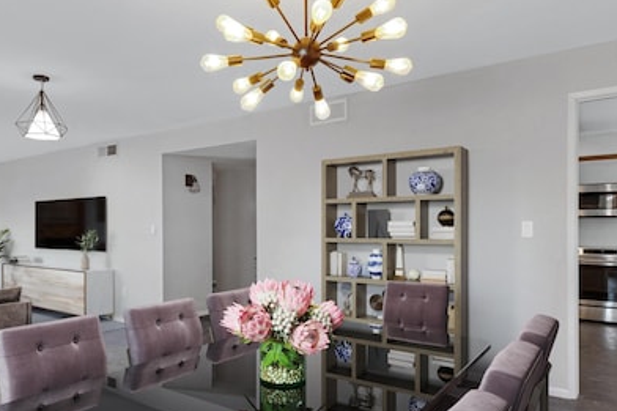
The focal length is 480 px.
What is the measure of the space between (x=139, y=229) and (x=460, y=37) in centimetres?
441

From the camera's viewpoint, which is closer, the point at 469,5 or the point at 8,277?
the point at 469,5

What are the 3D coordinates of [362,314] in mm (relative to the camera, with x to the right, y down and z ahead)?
(445, 927, 4097)

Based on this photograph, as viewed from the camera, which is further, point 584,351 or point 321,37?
point 584,351

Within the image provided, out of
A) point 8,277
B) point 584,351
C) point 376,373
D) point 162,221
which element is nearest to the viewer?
point 376,373

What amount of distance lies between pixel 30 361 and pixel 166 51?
231cm

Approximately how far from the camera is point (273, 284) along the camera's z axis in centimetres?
159

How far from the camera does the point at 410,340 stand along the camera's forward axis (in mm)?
2445

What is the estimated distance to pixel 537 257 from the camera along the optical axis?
3.58 meters

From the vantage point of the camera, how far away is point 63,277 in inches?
238

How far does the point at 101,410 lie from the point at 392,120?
3394mm

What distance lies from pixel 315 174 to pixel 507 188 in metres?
1.64

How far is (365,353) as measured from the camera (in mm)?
2198

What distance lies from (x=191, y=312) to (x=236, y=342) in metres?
0.29

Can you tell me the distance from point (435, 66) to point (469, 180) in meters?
0.90

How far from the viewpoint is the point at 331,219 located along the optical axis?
432 cm

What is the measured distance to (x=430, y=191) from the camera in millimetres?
3850

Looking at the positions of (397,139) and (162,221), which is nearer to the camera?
(397,139)

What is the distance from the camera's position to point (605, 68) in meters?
3.46

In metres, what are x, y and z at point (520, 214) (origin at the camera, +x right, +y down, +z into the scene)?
(1.51, 0.08, 3.66)

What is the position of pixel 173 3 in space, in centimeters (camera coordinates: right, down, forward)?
(-74, -109, 258)

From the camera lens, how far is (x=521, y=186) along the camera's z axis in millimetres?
3664

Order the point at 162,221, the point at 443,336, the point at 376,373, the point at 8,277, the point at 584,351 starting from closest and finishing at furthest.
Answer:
the point at 376,373, the point at 443,336, the point at 584,351, the point at 162,221, the point at 8,277
